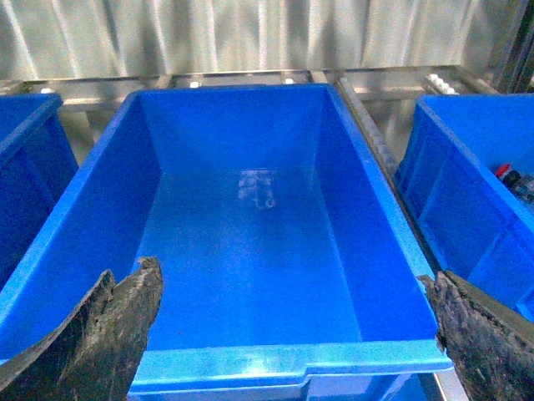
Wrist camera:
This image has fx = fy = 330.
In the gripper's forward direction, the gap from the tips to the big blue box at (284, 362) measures 62 millimeters.
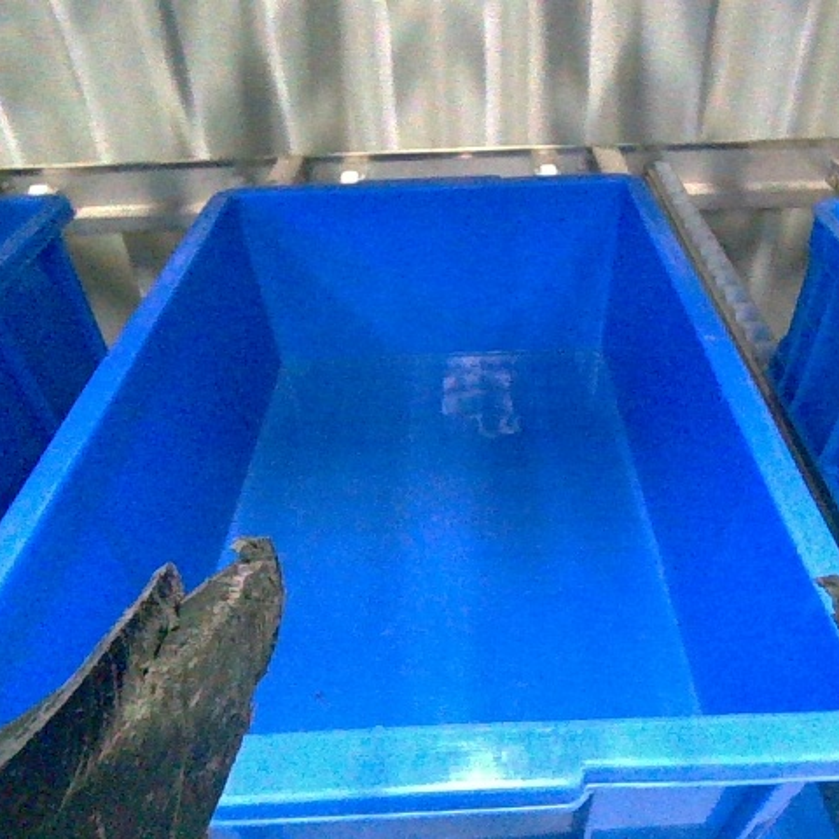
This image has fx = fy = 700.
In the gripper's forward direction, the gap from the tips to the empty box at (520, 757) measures 63 millimeters.
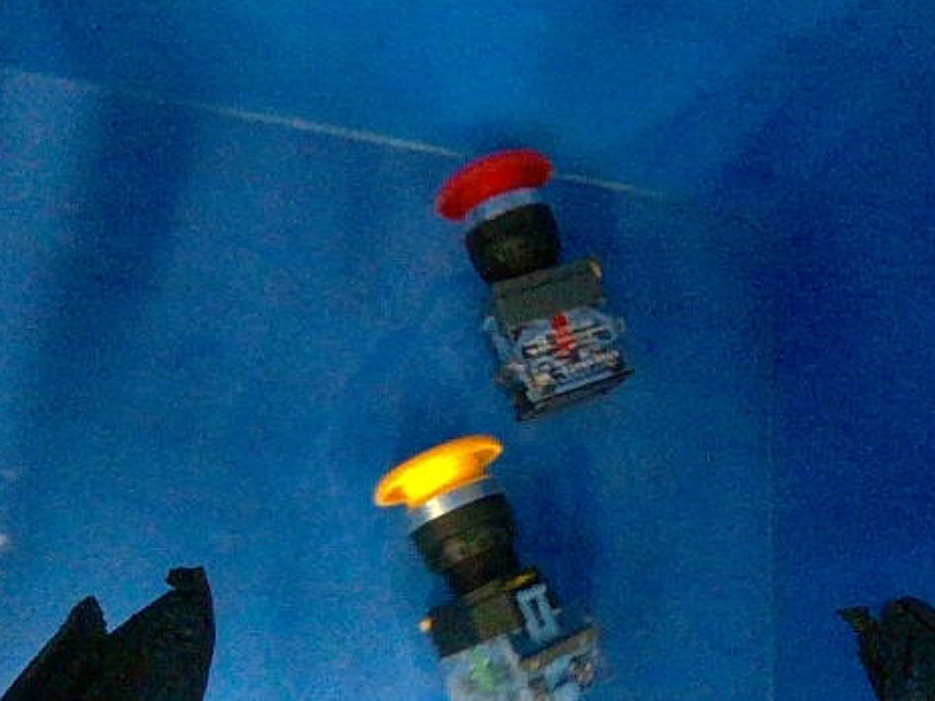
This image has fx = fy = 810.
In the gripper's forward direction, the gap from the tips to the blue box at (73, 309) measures 149 millimeters.
